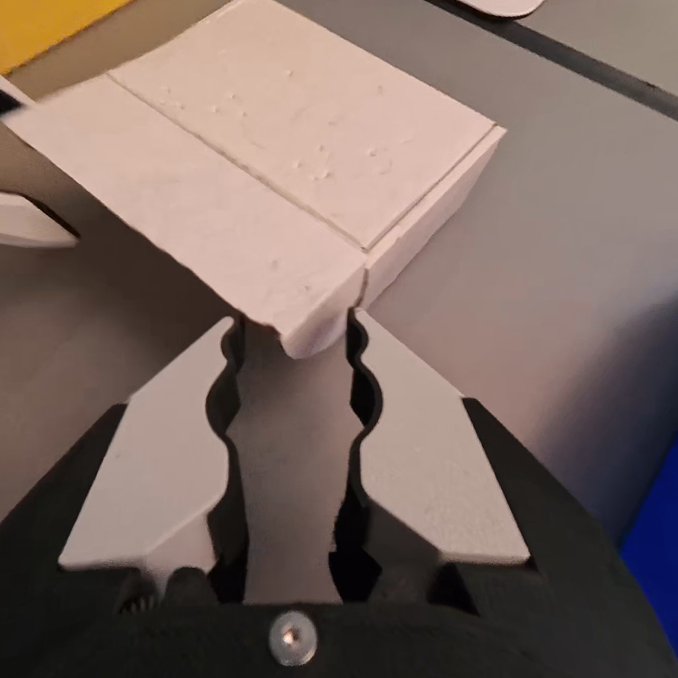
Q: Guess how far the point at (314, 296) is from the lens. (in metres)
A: Approx. 0.142 m
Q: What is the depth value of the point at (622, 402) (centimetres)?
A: Approx. 20.8 cm
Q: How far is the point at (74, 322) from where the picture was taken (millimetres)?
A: Approx. 193 mm
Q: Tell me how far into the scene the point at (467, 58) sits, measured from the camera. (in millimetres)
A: Approx. 304 mm
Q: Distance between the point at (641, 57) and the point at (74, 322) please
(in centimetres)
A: Approx. 41.2 cm
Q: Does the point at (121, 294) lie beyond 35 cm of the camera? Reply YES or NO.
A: NO
